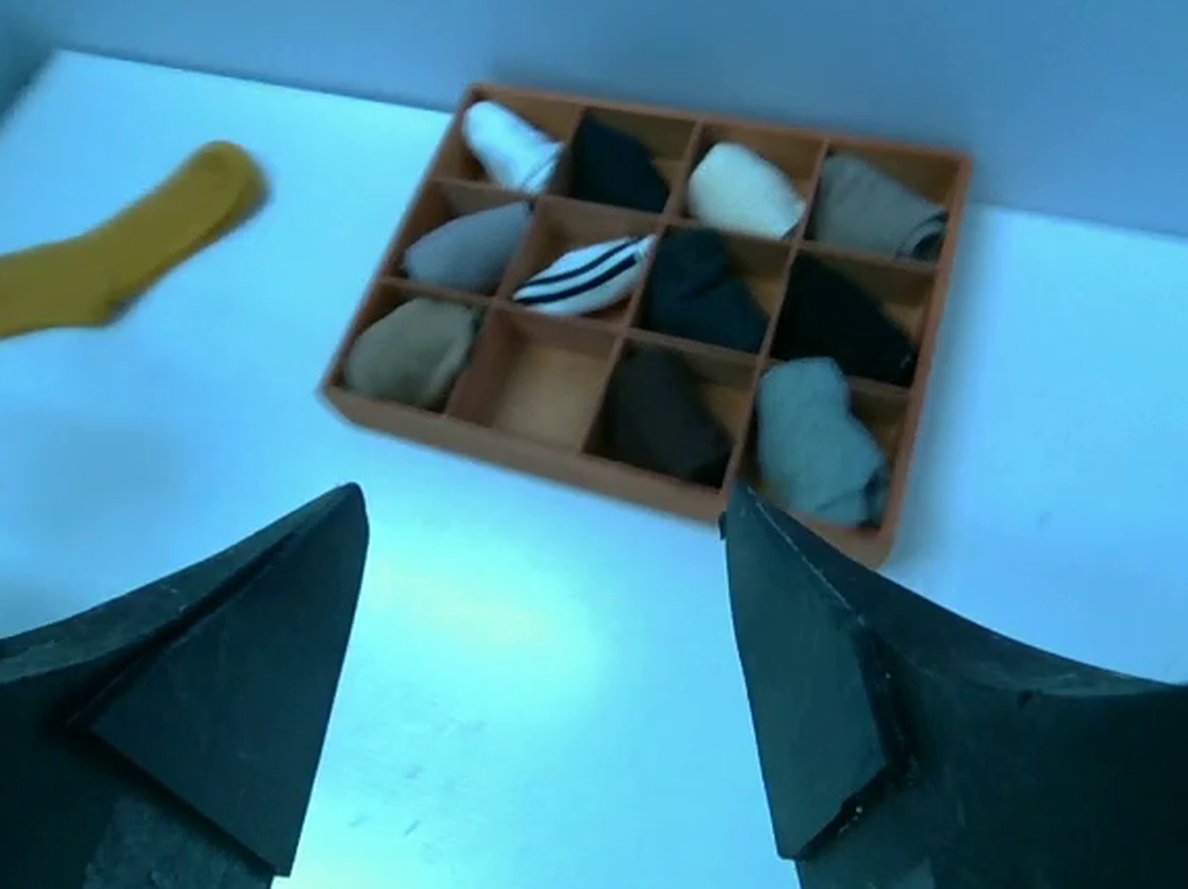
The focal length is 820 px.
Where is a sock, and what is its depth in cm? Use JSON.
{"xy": [744, 193], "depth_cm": 52.0}
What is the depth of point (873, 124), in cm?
51.8
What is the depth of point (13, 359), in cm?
62.5
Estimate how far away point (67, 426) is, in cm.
59.0
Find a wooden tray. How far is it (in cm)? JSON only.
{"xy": [525, 401], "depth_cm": 53.6}
